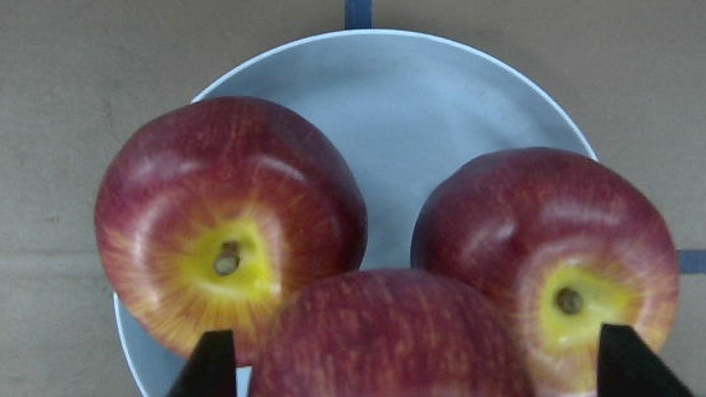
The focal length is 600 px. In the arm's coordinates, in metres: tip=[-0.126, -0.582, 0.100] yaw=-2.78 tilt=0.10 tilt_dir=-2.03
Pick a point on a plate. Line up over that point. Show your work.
Plate: at (410, 104)
Spot straight below the gripper: (388, 273)
Offset right in the picture ≈ 0.009 m
Offset up in the picture ≈ 0.065 m
Picture right, in the arm's axes = (cos(yaw), sin(yaw)) = (cos(-2.78), sin(-2.78)) = (-0.935, -0.354)
Picture up, in the arm's axes = (-sin(yaw), cos(yaw)) = (0.354, -0.935)
Move = offset right × picture right + offset up × picture up = 0.009 × (-0.935, -0.354) + 0.065 × (0.354, -0.935) = (0.015, -0.064) m
Target = tip + move = (-0.126, -0.582) + (0.015, -0.064) = (-0.111, -0.646) m
Length of the move = √(0.015² + (-0.064)²) = 0.066 m
Lined up already (within 0.02 m)? 0.066 ≥ 0.02, so no
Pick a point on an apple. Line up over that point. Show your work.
Apple: at (231, 204)
Spot straight below the gripper: (388, 273)
Offset right in the picture ≈ -0.047 m
Offset up in the picture ≈ 0.039 m
Picture right, in the arm's axes = (cos(yaw), sin(yaw)) = (cos(-2.78), sin(-2.78)) = (-0.935, -0.354)
Picture up, in the arm's axes = (-sin(yaw), cos(yaw)) = (0.354, -0.935)
Move = offset right × picture right + offset up × picture up = -0.047 × (-0.935, -0.354) + 0.039 × (0.354, -0.935) = (0.058, -0.020) m
Target = tip + move = (-0.126, -0.582) + (0.058, -0.020) = (-0.068, -0.602) m
Length of the move = √(0.058² + (-0.020)²) = 0.061 m
Lined up already (within 0.02 m)? 0.061 ≥ 0.02, so no
